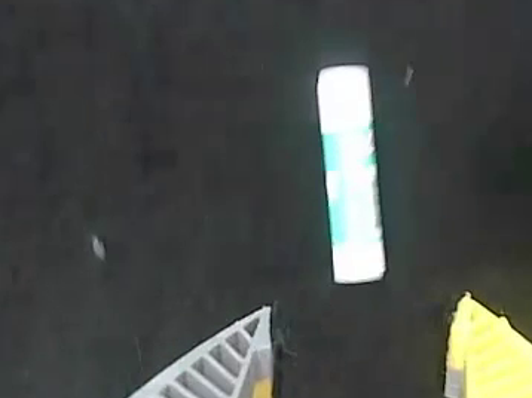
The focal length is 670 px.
longest side of the white-and-green stick located at x=349, y=174:
3.4 inches.
the white-and-green stick located at x=349, y=174 z-depth:
10.3 inches.
breadth of the white-and-green stick located at x=349, y=174:
0.8 inches.
